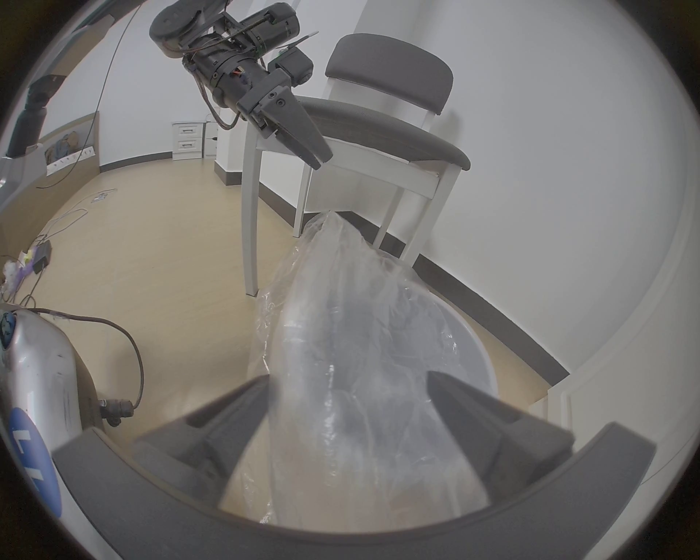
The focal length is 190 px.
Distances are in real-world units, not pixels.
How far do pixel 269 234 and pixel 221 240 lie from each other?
0.624 feet

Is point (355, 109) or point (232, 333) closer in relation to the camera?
point (355, 109)

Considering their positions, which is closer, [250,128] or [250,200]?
[250,128]

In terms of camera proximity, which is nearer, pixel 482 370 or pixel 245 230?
pixel 482 370

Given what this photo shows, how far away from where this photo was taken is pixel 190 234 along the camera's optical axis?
58.6 cm

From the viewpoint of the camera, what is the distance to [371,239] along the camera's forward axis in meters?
0.890

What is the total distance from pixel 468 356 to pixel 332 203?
779 mm

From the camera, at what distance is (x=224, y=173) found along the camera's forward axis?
3.407 feet

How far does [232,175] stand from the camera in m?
1.031

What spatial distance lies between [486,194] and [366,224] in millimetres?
529

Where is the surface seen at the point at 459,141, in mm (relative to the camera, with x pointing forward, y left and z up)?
(509, -384, 488)

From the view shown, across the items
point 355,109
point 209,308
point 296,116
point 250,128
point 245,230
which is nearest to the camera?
point 296,116

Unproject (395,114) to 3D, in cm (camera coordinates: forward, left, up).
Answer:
(61.5, -18.9, 69.3)

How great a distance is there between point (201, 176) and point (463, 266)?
6.067ft

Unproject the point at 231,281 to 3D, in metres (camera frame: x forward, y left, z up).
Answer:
(0.482, 0.337, -0.002)

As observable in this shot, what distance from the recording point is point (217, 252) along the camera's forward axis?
0.556 meters

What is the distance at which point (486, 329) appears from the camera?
2.050 feet

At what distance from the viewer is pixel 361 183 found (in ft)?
2.756

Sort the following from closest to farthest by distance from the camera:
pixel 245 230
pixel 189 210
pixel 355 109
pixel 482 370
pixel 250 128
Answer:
1. pixel 482 370
2. pixel 355 109
3. pixel 250 128
4. pixel 245 230
5. pixel 189 210

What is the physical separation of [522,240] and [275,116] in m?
0.721

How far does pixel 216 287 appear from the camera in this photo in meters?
0.450

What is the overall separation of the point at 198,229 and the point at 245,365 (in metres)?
0.631

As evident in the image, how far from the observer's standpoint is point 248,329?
39.4 cm
